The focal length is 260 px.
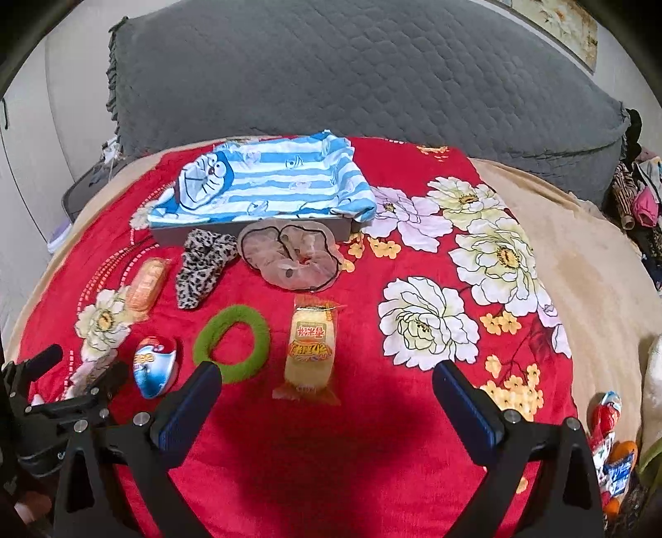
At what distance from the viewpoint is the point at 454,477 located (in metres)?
0.14

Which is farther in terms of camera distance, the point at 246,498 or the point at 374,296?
the point at 374,296

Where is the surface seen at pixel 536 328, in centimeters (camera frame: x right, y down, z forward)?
(22.7, 4.6, 20.9)

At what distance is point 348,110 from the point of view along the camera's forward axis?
1.894 ft

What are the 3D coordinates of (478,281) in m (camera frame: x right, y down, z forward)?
(0.171, -0.006, 0.259)

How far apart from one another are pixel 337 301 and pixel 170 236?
25.4 centimetres

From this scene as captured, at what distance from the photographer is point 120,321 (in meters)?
0.24

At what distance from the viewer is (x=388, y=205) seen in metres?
0.35

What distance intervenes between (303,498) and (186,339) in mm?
188

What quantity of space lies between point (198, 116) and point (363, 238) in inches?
25.60

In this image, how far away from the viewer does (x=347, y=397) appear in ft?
0.64

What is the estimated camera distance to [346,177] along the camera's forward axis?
33.5 cm

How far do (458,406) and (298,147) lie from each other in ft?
1.56

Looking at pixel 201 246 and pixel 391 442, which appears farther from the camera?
pixel 201 246

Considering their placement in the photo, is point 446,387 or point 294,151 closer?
point 446,387

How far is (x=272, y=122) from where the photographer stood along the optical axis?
0.59 metres

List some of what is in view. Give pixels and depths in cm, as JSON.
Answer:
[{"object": "green scrunchie", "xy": [232, 342], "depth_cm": 22.9}, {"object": "yellow cake", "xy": [310, 348], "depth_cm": 20.1}, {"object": "grey quilted headboard", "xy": [352, 83], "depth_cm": 51.8}]

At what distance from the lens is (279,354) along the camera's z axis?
8.66 inches
